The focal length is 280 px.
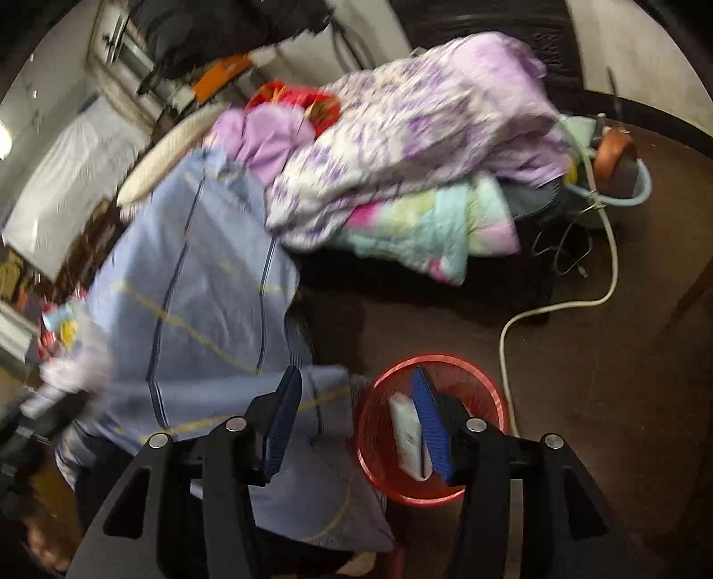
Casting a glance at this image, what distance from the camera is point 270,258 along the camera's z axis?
1.492 ft

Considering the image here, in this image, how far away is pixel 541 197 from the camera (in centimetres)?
23.9

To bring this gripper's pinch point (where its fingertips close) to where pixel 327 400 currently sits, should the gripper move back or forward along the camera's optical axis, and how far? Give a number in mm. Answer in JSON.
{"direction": "forward", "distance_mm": 167}

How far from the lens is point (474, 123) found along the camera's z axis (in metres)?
0.220

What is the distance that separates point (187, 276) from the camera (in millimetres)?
286

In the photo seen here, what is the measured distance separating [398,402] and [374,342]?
0.223 meters

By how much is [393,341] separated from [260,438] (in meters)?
0.549

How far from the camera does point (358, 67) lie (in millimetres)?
811

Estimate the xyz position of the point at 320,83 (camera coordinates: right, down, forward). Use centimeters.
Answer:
(-19.2, -112.3, 106.2)

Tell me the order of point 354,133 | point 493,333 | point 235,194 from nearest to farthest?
1. point 354,133
2. point 235,194
3. point 493,333

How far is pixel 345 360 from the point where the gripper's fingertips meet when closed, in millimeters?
521

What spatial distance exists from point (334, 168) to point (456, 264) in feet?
0.688

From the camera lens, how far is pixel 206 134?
1004mm

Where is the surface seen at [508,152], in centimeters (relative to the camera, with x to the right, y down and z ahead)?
(16.5, -16.6, 23.4)

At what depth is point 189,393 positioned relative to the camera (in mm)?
183

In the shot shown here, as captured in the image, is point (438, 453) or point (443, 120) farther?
point (443, 120)

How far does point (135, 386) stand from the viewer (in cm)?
15.1

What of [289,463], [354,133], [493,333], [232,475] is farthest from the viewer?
[493,333]

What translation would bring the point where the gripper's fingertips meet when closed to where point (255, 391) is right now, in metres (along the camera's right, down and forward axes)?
(-0.096, 0.045, 0.103)

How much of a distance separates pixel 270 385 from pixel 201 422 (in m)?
0.082

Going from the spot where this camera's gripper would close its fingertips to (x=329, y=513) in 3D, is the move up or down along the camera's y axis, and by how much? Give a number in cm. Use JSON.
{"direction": "down", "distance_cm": 17.0}

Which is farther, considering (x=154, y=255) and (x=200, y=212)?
(x=200, y=212)

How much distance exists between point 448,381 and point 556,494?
38.1 cm

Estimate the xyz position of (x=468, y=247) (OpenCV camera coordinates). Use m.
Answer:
(0.137, -0.070, 0.319)

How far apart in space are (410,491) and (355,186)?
0.415 meters

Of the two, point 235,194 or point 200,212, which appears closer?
point 200,212

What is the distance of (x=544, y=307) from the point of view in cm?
46.0
